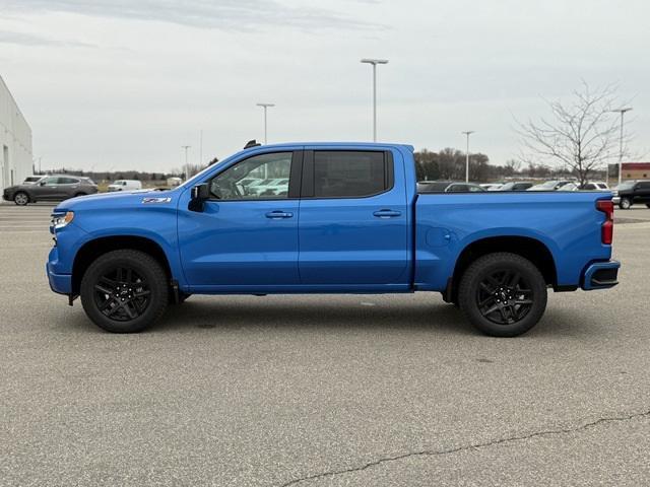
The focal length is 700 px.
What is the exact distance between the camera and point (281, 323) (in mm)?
7383

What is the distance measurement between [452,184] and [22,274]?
21.0 metres

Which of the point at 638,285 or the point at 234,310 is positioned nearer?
the point at 234,310

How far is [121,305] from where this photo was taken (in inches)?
268

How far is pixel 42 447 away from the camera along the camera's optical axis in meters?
3.96

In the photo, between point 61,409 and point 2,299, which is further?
point 2,299

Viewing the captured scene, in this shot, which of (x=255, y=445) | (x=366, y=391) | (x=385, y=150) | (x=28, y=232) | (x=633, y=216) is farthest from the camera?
(x=633, y=216)

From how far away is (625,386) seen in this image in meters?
5.17

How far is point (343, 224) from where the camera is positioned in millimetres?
6707

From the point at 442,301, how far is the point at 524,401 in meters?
3.94

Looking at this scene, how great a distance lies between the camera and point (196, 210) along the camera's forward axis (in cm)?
673

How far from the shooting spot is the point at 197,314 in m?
7.89

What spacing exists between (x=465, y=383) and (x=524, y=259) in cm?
197

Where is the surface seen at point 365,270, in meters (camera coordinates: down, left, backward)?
(0.26, -0.39, -6.73)

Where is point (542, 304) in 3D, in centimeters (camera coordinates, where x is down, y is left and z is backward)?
(59, -208, -668)

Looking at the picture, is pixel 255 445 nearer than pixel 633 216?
Yes

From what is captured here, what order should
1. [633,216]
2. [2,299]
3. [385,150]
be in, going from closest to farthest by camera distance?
[385,150]
[2,299]
[633,216]

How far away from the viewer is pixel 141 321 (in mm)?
6801

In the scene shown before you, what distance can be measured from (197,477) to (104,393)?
1661 mm

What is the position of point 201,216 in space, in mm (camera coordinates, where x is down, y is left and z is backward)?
(-259, 1187, -6742)

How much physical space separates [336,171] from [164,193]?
171 centimetres

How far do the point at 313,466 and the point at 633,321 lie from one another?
5097 millimetres

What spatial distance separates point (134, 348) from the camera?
20.6 feet
